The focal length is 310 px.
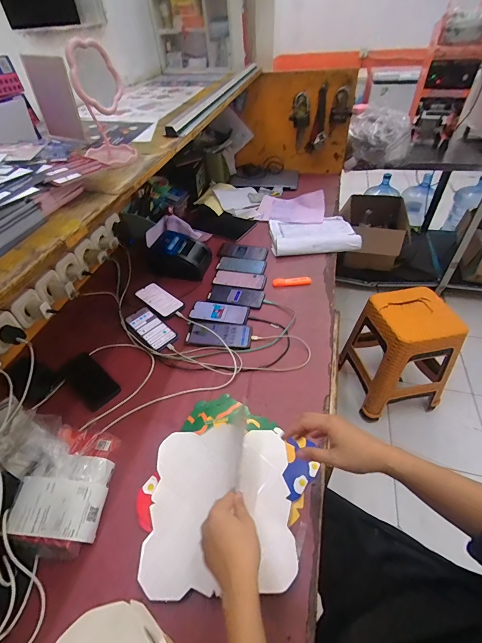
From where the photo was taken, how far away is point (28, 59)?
0.600 meters

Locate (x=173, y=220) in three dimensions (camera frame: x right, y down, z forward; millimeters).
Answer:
(-262, -392, 1201)

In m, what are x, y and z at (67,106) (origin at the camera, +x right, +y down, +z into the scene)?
(-0.367, -0.454, 0.643)

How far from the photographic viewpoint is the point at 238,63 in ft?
4.241

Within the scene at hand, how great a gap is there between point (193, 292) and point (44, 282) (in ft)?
1.320

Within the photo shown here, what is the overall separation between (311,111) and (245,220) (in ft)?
2.116

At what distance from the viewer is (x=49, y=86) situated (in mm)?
618

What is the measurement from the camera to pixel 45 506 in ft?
1.659

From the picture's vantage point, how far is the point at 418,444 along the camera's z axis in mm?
1571

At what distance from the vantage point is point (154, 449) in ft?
2.102

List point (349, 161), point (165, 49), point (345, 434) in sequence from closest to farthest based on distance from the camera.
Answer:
point (345, 434), point (165, 49), point (349, 161)

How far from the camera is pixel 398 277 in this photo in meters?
2.136

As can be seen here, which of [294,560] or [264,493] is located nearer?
[294,560]

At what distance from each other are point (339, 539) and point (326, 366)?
0.337 m

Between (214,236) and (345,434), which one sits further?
(214,236)

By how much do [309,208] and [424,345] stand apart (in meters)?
0.714

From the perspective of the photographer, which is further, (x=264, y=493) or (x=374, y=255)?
(x=374, y=255)

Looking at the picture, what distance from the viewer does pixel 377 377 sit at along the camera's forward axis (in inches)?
54.39

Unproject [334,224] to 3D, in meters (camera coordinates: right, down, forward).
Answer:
(0.368, -0.383, 1.235)

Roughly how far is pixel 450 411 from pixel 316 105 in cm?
159.7

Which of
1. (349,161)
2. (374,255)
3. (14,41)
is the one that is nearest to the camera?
(14,41)

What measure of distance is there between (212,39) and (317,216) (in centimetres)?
83.9

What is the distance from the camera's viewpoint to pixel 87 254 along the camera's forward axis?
94.5 centimetres
